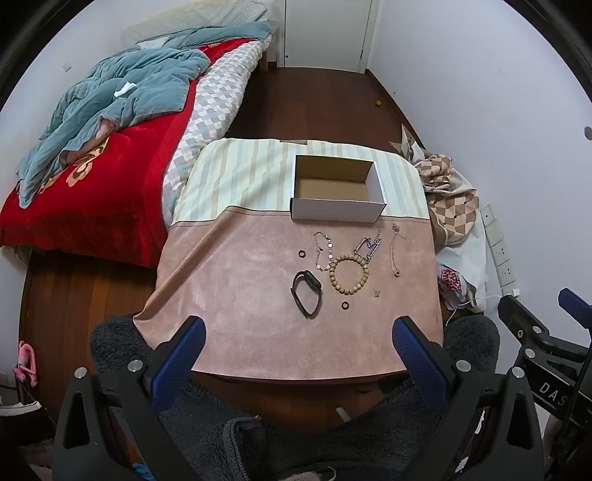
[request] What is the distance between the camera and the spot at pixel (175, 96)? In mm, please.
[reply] Around 546 millimetres.
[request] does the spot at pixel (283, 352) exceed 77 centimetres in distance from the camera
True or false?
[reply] False.
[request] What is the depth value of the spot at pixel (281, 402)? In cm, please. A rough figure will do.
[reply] Around 69 centimetres.
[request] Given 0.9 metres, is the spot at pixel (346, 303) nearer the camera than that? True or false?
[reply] True.
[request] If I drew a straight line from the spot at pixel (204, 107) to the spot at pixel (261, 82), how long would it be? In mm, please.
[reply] Around 1409 millimetres.
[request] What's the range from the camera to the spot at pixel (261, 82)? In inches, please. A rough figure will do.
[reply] Around 63 inches.
